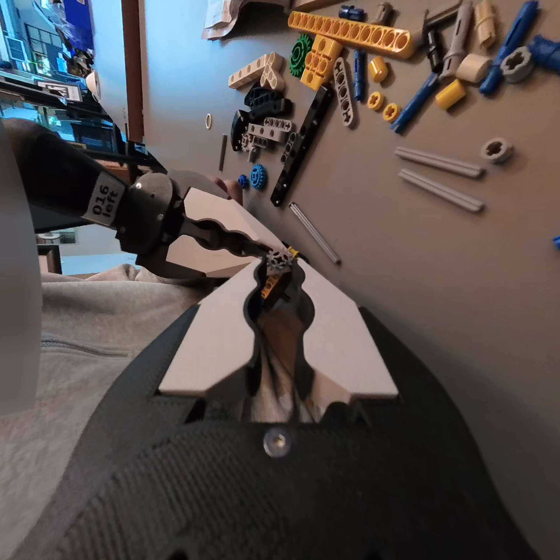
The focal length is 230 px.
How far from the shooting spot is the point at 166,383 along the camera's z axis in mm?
65

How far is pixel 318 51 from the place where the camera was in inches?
5.64

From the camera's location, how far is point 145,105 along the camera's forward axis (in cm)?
57.5

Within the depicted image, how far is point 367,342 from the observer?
0.256 ft

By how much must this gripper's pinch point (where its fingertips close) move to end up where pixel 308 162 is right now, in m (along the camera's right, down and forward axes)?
(0.021, -0.072, 0.019)

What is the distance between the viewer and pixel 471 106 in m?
0.096

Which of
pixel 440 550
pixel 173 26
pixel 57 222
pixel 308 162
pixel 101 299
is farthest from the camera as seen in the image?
pixel 57 222

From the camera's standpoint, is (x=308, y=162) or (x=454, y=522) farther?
(x=308, y=162)

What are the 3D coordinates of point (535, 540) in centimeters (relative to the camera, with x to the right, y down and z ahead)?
(10.4, 10.7, 9.6)

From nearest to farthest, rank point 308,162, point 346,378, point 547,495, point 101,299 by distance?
point 346,378, point 547,495, point 308,162, point 101,299

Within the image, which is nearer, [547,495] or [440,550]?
[440,550]

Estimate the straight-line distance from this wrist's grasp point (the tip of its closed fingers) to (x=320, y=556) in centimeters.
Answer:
13.0

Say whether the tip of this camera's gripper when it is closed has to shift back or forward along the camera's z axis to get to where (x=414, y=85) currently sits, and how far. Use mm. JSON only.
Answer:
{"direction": "back", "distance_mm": 41}

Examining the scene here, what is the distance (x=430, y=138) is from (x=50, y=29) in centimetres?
635.9

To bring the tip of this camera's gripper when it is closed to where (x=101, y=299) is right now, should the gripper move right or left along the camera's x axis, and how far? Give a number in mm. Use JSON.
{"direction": "left", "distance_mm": 223}

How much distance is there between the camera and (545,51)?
76mm

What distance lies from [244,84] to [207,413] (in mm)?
278

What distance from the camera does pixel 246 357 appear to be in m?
0.073

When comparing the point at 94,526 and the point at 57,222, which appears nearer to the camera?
the point at 94,526

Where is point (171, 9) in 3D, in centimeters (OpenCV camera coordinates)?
(-16.5, -40.9, 35.6)

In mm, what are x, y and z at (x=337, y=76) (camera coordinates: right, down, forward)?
(34, -121, 139)

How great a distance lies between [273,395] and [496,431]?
18.5 centimetres

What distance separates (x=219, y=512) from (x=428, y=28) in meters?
0.177

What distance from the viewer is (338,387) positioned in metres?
0.065

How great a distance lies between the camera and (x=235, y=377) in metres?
0.068

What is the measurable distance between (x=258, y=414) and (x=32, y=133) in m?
0.277

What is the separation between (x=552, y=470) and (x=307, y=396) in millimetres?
102
